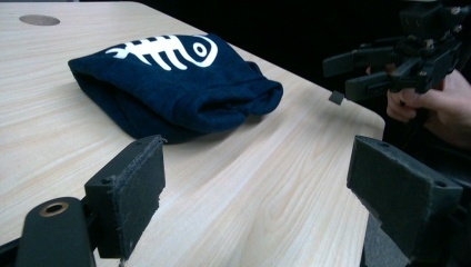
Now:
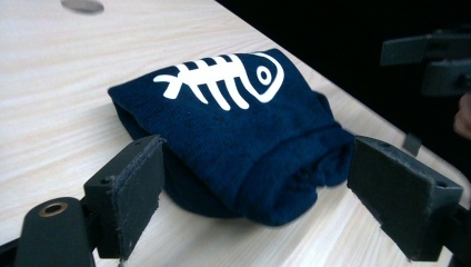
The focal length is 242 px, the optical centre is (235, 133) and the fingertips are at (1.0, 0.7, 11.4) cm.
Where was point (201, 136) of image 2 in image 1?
[144, 76]
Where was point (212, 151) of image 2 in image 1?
[153, 85]
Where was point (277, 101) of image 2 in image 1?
[212, 67]
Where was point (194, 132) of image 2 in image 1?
[138, 74]
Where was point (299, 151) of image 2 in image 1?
[226, 89]
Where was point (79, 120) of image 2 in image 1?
[46, 93]
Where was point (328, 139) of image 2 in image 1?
[255, 87]
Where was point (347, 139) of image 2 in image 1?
[270, 85]
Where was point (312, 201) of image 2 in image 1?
[240, 120]
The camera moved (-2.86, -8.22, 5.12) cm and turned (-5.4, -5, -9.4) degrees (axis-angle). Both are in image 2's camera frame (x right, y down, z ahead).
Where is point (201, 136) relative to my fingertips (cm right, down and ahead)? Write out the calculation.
Same point in image 1: (144, 76)
Lens distortion: small
With the camera's turn undone = (144, 76) rotated by (5.4, 5, 9.4) degrees = (177, 41)
Parallax in y = 41 - 136 = -95 px
Pixels from centre = 41 - 133 = -92 px
Depth = (focal length × move down - pixels from centre × move ahead) / parallax = (242 × (-8.22) - (-92) × 5.12) / (-95) = (-1989.24 - (-471.04)) / (-95) = -1518.2 / (-95) = 16.0 cm
Right of the camera = (x - centre x) × depth / focal length = (201 - 235) × 16.0 / 242 = -2.2 cm
Down from the camera = (y - centre y) × depth / focal length = (136 - 133) × 16.0 / 242 = 0.2 cm
Offset = (right, down, depth) - fingertips = (-2.2, 0.2, 16.0) - (1.0, 0.7, 11.4) = (-3.2, -0.5, 4.6) cm
Is that point where the fingertips would close? no
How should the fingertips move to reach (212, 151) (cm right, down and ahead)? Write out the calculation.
Same point in image 1: (153, 85)
Lens distortion: small
With the camera's turn undone = (153, 85) rotated by (5.4, 5, 9.4) degrees = (185, 51)
Parallax in y = 51 - 151 = -100 px
Pixels from centre = 51 - 133 = -82 px
Depth = (focal length × move down - pixels from centre × move ahead) / parallax = (242 × (-8.22) - (-82) × 5.12) / (-100) = (-1989.24 - (-419.84)) / (-100) = -1569.4 / (-100) = 15.7 cm
Right of the camera = (x - centre x) × depth / focal length = (212 - 235) × 15.7 / 242 = -1.5 cm
Down from the camera = (y - centre y) × depth / focal length = (151 - 133) × 15.7 / 242 = 1.2 cm
Offset = (right, down, depth) - fingertips = (-1.5, 1.2, 15.7) - (1.0, 0.7, 11.4) = (-2.5, 0.5, 4.3) cm
Is that point where the fingertips would close? no
